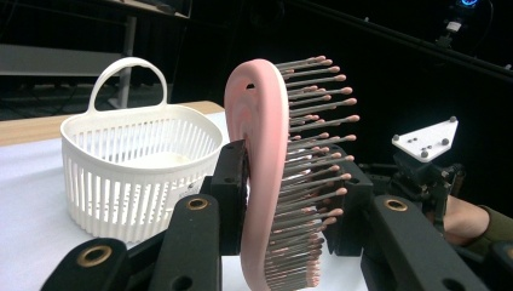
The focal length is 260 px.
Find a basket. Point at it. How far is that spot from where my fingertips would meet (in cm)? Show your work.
Where the fingertips would meet: pixel (278, 163), depth ≈ 11.4 cm
Basket: pixel (142, 152), depth ≈ 34.0 cm
Forward = object depth − fingertip depth = 34.0 − 11.4 = 22.6 cm
Right of the fingertips ≈ -15.8 cm
Down from the fingertips ≈ 0.1 cm
Straight-line distance = √(forward² + right² + down²) = √(22.6² + (-15.8)² + 0.1²) = 27.6 cm
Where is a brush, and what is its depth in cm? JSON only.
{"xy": [276, 98], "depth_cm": 7.4}
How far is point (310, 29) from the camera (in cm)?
135.6
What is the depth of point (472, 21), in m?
0.986
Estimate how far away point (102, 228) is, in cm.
24.7
